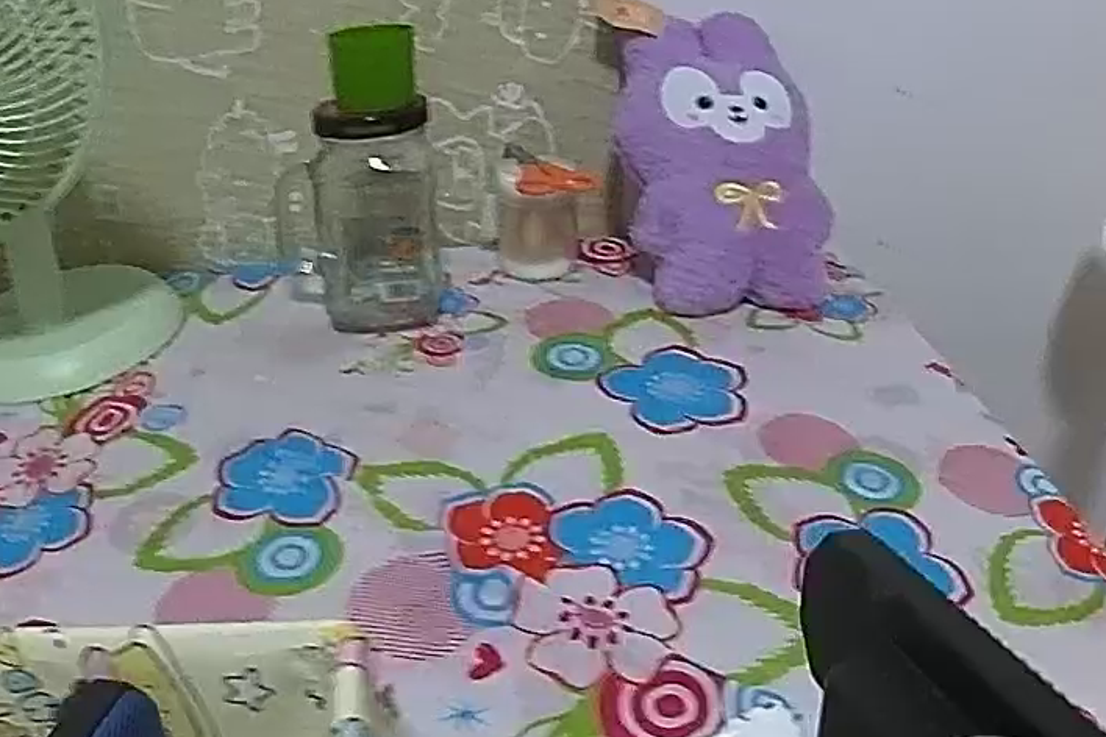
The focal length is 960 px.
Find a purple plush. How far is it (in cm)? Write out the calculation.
Position in the image: (733, 216)
Edges: (635, 184), (809, 150)
Apparent size = sqrt((809 - 635)^2 + (184 - 150)^2) = 177 px
Real size ≈ 12.0 cm
Distance = focal length * real size / apparent size = 960 * 12.0 / 177 = 65.1 cm
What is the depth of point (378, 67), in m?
0.528
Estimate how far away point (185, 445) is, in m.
0.492
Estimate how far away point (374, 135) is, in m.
0.534
